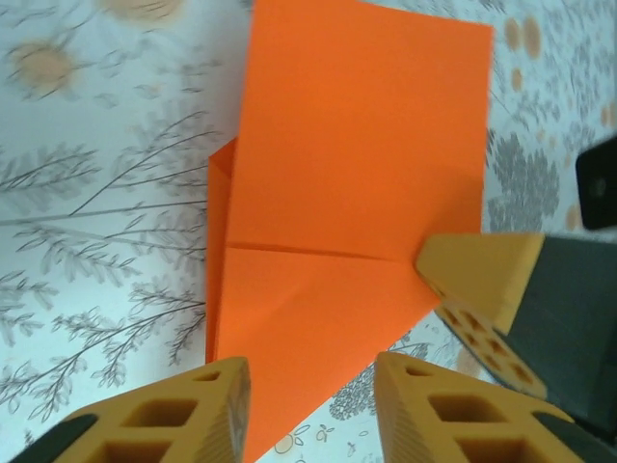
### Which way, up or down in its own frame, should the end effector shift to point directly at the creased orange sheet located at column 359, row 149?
up

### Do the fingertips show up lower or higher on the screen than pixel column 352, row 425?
higher

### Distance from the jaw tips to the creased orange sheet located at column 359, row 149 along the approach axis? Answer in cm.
approx. 6.9 cm

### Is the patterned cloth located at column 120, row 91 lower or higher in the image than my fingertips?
higher

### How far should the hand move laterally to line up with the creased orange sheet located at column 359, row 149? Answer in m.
right 0.017 m

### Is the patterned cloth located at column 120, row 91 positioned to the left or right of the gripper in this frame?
left

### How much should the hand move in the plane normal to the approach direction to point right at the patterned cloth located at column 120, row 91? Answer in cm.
left 7.3 cm, up 5.8 cm

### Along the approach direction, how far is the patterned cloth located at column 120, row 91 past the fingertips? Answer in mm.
approx. 83 mm

